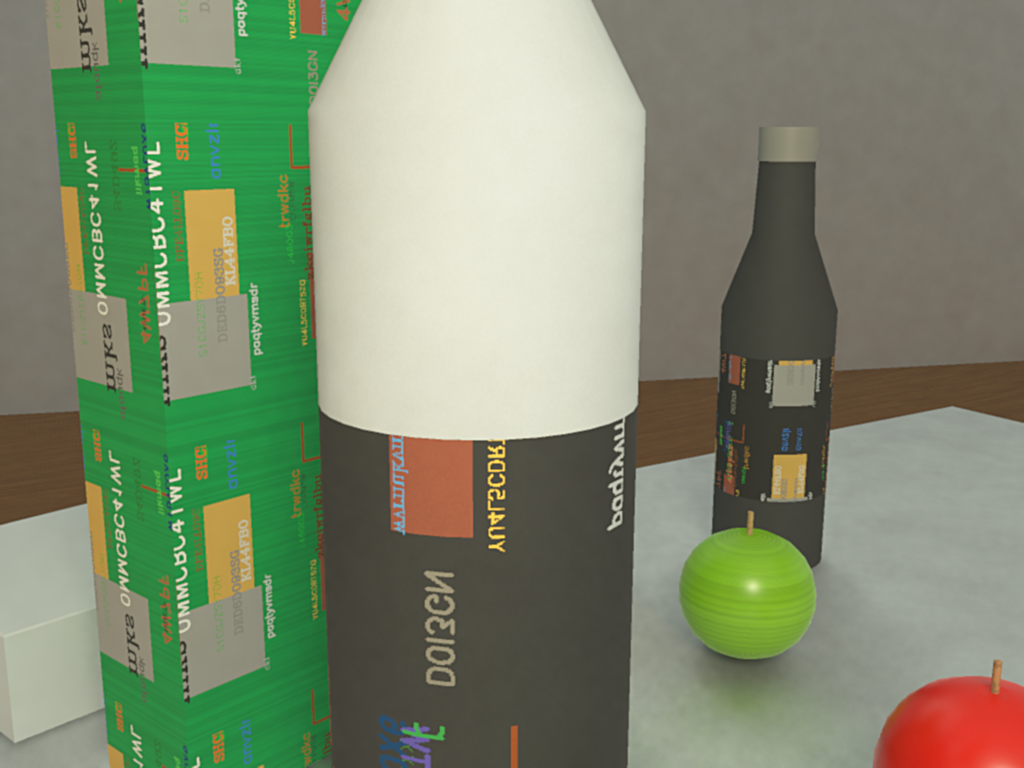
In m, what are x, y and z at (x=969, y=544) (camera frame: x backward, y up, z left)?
(-0.633, -0.091, -0.260)

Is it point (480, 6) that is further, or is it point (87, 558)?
point (87, 558)

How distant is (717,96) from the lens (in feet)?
12.958

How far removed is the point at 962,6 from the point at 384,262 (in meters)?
4.416

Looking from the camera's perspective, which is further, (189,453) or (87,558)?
(87,558)

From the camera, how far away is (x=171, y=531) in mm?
350

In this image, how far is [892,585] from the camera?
57.5 centimetres

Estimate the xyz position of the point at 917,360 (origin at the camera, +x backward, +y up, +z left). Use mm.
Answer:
(-4381, 93, -1596)

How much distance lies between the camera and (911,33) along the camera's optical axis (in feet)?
13.387

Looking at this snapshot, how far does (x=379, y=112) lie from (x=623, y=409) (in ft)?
0.317

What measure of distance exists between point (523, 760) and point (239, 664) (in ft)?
0.429

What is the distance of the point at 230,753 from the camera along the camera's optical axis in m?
0.380

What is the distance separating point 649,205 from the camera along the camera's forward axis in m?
3.974

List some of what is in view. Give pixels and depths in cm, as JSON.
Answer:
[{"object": "bottle", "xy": [777, 358], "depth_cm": 56.6}]

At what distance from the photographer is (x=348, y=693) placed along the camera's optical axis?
0.985 feet

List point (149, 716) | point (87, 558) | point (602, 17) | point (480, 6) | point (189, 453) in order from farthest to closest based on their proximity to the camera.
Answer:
point (602, 17), point (87, 558), point (149, 716), point (189, 453), point (480, 6)

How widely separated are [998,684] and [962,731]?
22 millimetres

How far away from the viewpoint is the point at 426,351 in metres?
0.264
